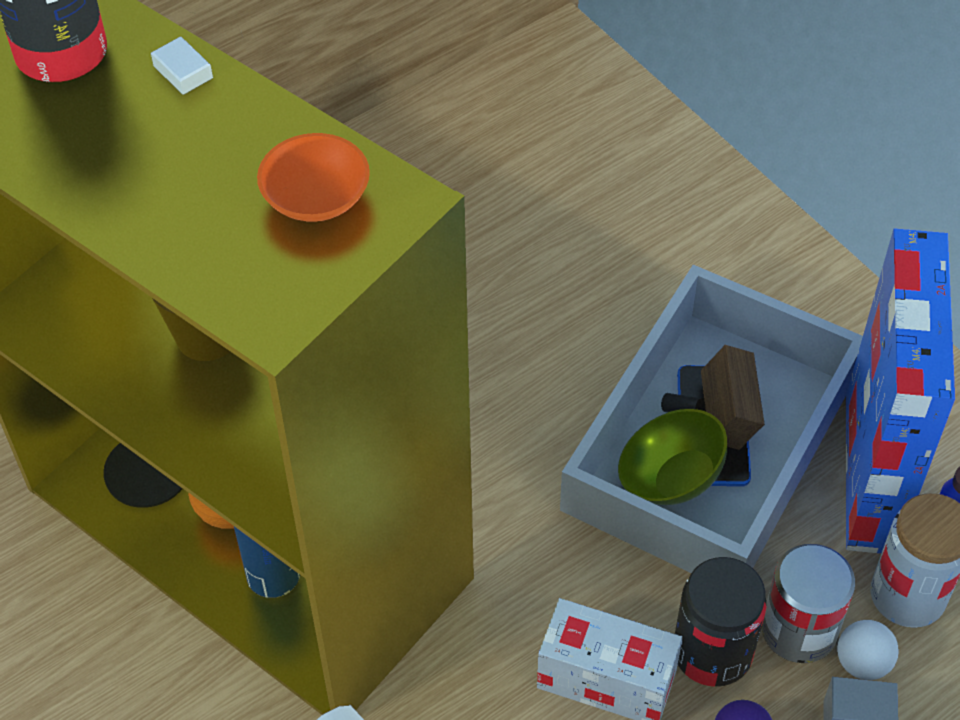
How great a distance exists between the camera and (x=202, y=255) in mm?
1244

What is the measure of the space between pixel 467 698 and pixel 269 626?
0.680 feet

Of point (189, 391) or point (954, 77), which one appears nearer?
point (189, 391)

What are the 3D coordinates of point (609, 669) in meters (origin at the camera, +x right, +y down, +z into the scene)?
(0.119, 0.284, 1.606)

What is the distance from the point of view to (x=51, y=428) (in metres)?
1.773

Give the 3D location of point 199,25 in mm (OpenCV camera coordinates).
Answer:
(-296, -353, 1848)

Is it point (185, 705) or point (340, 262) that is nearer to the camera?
point (340, 262)

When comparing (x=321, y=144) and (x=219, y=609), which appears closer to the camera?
(x=321, y=144)

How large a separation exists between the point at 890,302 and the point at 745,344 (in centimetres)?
30.4

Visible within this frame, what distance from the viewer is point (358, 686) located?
163.7cm

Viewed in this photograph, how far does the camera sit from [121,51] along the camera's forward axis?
1364 mm

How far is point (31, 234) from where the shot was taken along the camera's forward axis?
62.34 inches

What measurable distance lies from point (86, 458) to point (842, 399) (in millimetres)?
798

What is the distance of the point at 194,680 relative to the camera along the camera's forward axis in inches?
66.36

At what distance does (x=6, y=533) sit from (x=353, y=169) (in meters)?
0.714

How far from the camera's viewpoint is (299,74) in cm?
199.8

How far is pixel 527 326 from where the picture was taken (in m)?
1.929

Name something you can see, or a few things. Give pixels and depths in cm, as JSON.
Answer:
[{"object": "ball", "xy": [867, 650], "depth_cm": 163.9}, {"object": "can", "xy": [807, 603], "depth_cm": 160.5}]
